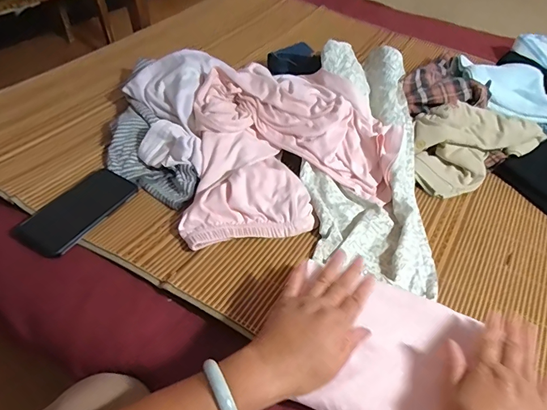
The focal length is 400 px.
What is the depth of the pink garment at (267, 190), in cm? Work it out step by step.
Edge pixels: (195, 133), (401, 133)
Real size ≈ 35.1 cm
Size in pixels = 401 - 195 = 206 px
Depth = focal length · real size / size in pixels = 400 · 35.1 / 206 = 68.2 cm
